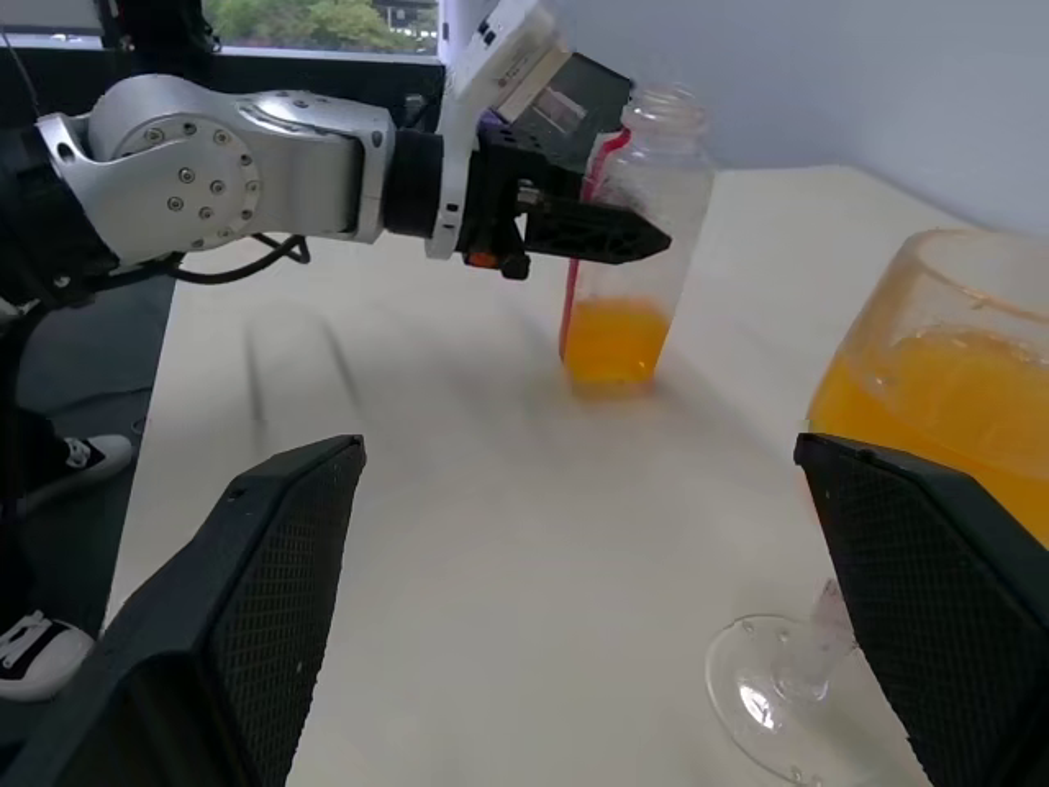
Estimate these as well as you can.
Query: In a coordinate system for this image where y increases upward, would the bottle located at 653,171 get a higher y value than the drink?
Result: yes
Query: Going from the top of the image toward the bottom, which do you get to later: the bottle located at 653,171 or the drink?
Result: the drink
